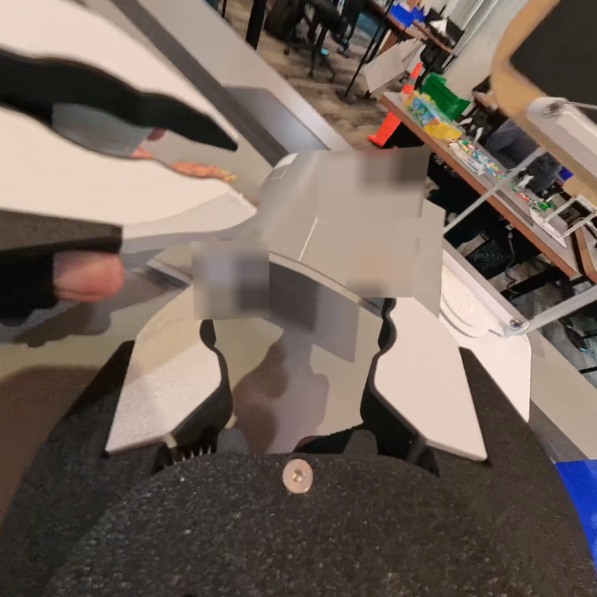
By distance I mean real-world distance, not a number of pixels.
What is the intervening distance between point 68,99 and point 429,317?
147 millimetres

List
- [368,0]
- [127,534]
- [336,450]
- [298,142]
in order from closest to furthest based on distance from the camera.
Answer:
1. [127,534]
2. [336,450]
3. [298,142]
4. [368,0]

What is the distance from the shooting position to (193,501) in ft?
0.151

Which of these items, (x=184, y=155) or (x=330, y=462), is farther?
(x=184, y=155)

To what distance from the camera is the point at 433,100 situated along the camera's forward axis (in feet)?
4.702

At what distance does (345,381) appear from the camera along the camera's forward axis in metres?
0.186

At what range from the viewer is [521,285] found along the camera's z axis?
5.050 ft

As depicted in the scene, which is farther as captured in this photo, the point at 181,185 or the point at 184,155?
the point at 184,155

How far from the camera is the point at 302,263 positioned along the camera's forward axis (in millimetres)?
125

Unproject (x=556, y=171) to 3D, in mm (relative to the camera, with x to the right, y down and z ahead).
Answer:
(1585, -777, 1565)

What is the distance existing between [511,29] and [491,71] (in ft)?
0.088

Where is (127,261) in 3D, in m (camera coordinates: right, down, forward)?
(-0.073, -0.016, 0.108)

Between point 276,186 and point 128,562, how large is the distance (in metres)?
0.175

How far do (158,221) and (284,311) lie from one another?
12.5 centimetres

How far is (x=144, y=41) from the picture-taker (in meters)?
0.293

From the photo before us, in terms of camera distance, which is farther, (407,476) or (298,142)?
(298,142)

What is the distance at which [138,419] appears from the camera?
6.2 cm

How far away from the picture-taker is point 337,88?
3.289 m

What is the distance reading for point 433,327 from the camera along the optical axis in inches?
3.78

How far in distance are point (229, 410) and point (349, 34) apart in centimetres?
438.2

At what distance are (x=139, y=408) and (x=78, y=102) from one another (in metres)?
0.101

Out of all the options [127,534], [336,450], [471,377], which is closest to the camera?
[127,534]

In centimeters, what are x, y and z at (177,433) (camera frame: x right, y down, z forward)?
(-2.9, 3.2, 6.1)
